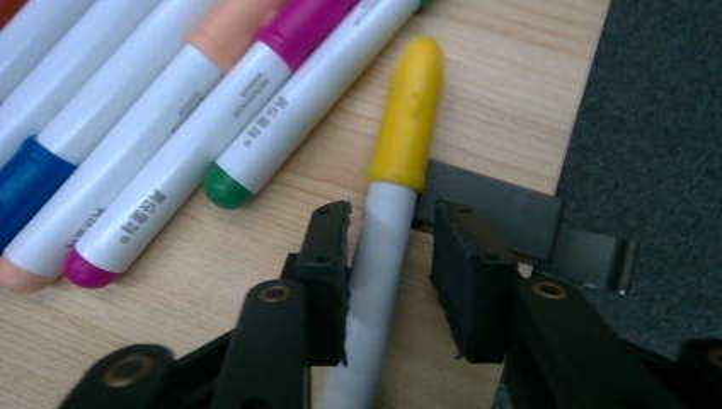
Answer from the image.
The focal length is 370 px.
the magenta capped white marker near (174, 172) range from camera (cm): 11.1
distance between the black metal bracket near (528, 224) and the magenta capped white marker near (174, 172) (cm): 10.8
